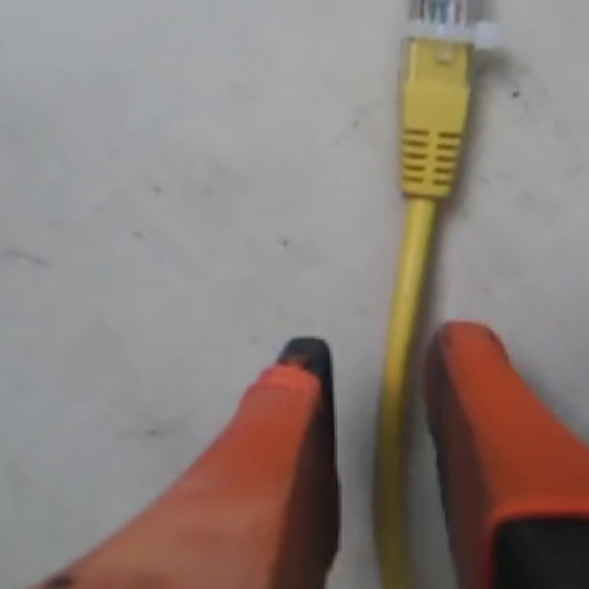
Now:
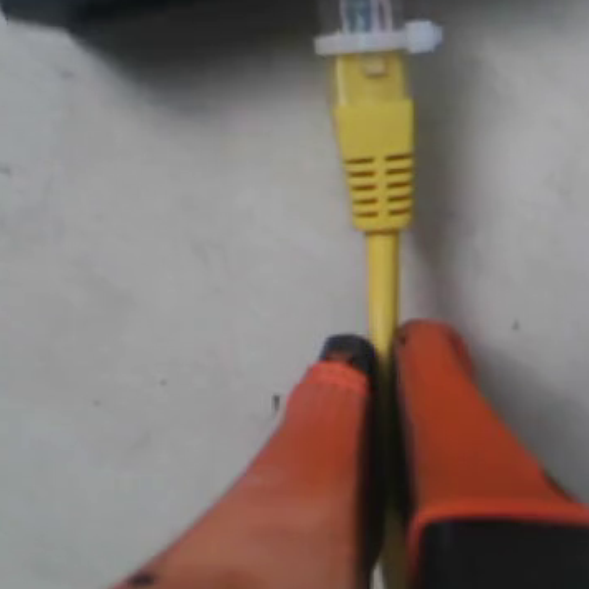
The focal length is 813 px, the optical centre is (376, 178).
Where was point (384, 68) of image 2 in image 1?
moved
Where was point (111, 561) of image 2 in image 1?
out of view
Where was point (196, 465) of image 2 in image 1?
out of view
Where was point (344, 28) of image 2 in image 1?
moved
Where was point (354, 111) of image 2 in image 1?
moved
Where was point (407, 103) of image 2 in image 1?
moved
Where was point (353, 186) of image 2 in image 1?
moved
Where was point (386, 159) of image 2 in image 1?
moved
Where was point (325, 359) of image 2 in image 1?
on the gripper
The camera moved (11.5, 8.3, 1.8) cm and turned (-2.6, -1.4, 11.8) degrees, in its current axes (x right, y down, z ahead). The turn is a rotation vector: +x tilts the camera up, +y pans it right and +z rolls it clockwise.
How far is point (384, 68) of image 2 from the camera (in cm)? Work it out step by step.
Match in image 1: it moved, so can't triangulate
Depth by eye: about 11.1 cm
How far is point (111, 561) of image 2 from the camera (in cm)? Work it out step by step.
Match in image 1: out of view, so can't triangulate
Depth by eye: about 14.1 cm
